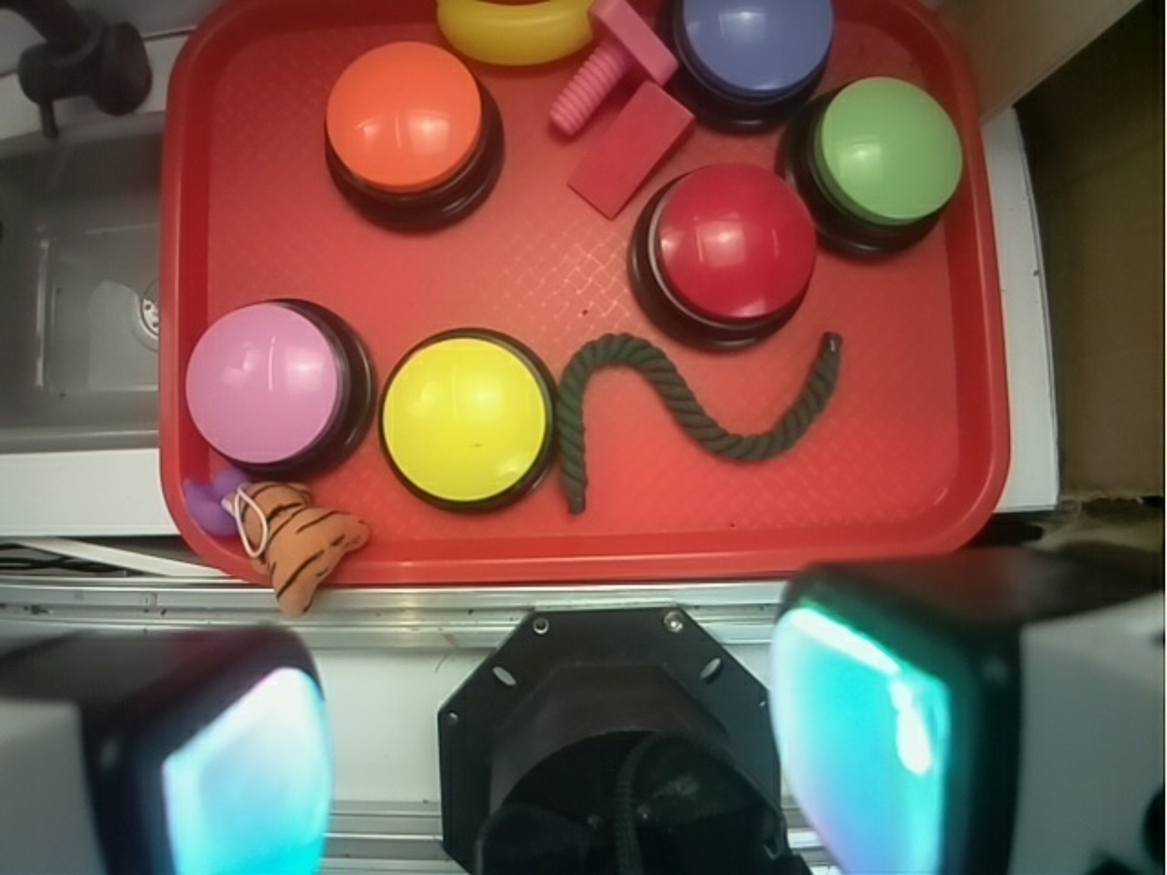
width across the red button seen at (733, 243): 7.5 cm.
Euclidean the red button seen at (733, 243)–the tray seen at (549, 274): 8.8 cm.
viewer distance to the red button seen at (733, 243): 26.1 cm.
